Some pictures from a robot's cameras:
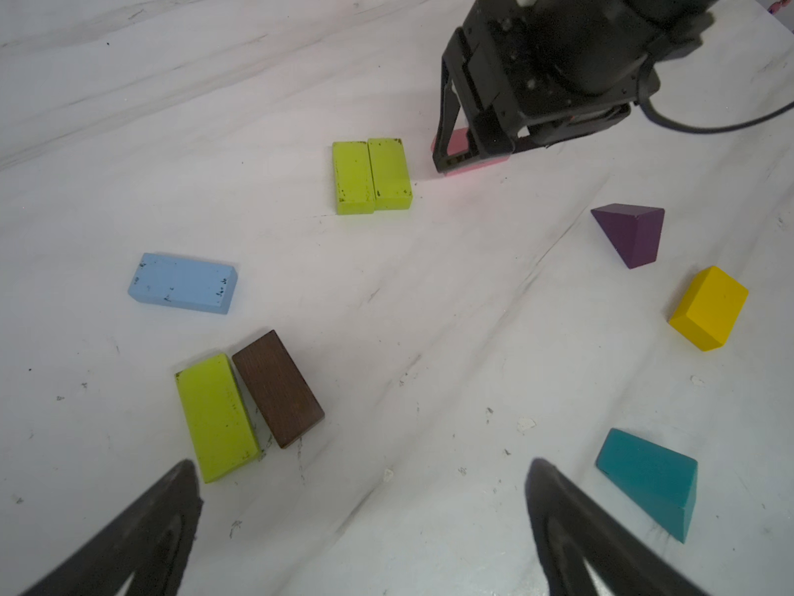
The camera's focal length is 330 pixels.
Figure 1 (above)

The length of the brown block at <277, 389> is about 6.0 centimeters.
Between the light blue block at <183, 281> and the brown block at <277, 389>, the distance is 9.3 centimeters.
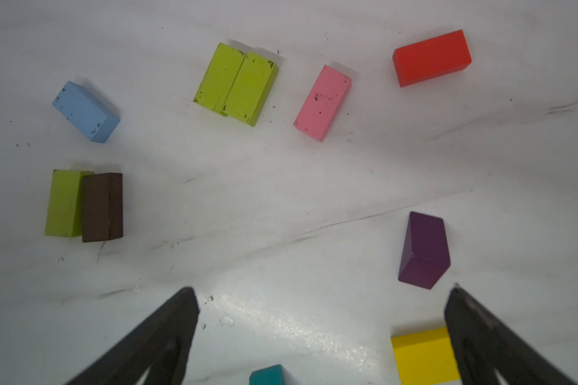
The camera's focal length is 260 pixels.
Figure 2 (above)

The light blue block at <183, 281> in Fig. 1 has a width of 3.2 centimeters.
